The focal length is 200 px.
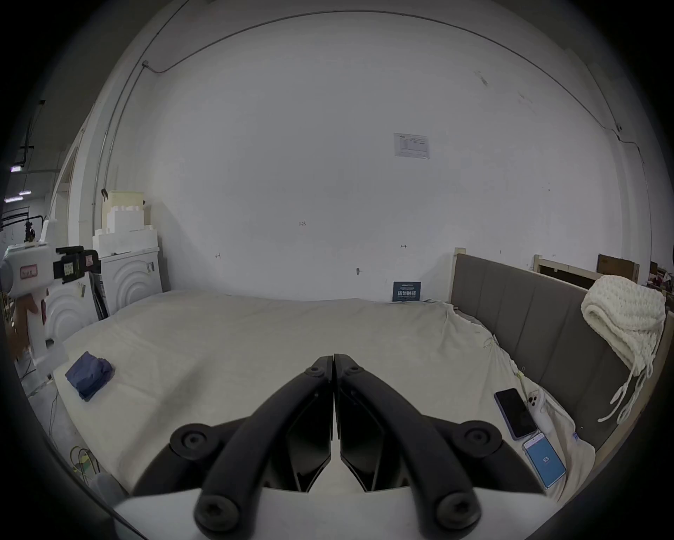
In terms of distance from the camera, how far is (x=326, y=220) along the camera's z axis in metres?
1.158

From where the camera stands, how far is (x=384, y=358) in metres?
0.599

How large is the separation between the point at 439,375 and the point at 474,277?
0.562m

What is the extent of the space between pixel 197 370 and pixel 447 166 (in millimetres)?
1583

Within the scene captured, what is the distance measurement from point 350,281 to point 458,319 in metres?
0.653

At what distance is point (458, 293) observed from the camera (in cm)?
96.9

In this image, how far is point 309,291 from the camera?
124.4 centimetres

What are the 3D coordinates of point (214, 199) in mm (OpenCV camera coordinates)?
(-873, -505, 1189)

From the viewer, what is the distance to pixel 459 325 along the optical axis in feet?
2.439

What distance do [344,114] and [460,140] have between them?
30.63 inches

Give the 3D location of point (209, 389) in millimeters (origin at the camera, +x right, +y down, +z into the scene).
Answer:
(-353, 327, 413)

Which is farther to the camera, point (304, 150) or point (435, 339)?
point (304, 150)

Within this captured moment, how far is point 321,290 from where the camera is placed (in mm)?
1236

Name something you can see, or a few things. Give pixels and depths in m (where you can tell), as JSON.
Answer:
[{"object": "white knitted blanket", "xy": [626, 321]}, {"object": "white wall", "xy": [328, 182], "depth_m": 1.113}, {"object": "grey headboard", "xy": [539, 329]}, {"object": "cream sheet", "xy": [227, 342], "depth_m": 0.654}]

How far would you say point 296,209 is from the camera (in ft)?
3.805

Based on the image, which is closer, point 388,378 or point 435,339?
point 388,378

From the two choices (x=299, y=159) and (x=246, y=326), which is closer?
(x=246, y=326)

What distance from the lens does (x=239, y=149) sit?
1107 mm
